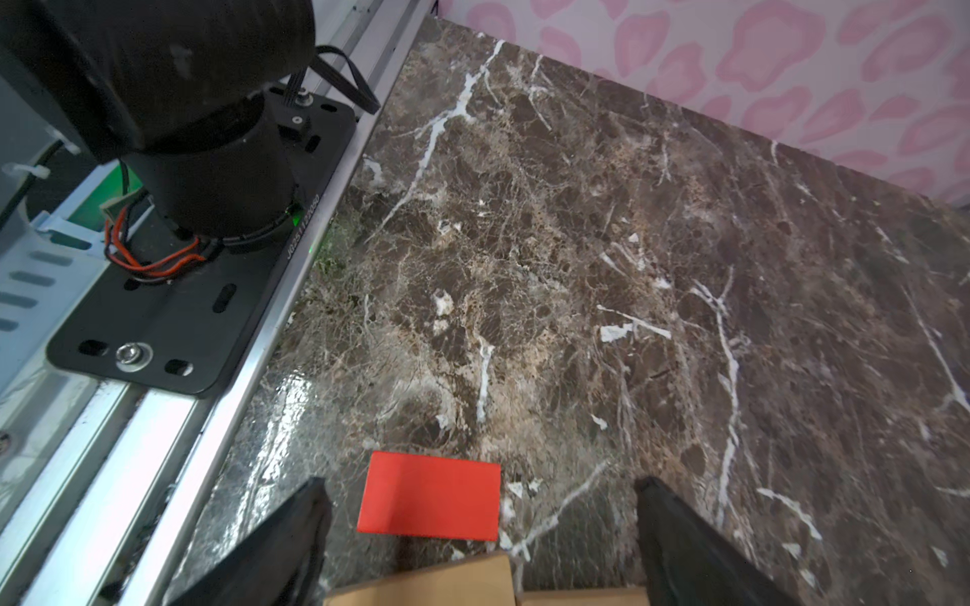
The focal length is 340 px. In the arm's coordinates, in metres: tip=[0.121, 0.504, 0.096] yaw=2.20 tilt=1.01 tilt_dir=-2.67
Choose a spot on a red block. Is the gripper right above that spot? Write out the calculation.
Red block: pixel (430, 495)
Where the gripper would land: (446, 503)
Offset right in the picture ≈ -0.007 m
Offset up in the picture ≈ 0.003 m
Picture right, in the arm's axes = (cos(yaw), sin(yaw)) = (cos(2.20), sin(2.20)) = (-0.589, 0.808)
Picture up, in the arm's axes = (-sin(yaw), cos(yaw)) = (-0.808, -0.589)
Move = offset right * picture right + offset up * picture up = -0.007 * (-0.589, 0.808) + 0.003 * (-0.808, -0.589) = (0.002, -0.007) m
Goal = tip + move = (0.121, 0.504) + (0.002, -0.007) = (0.123, 0.497) m
Distance to move = sqrt(0.002^2 + (-0.007)^2) = 0.007 m
Lined up (within 0.02 m)? 0.007 < 0.02, so yes
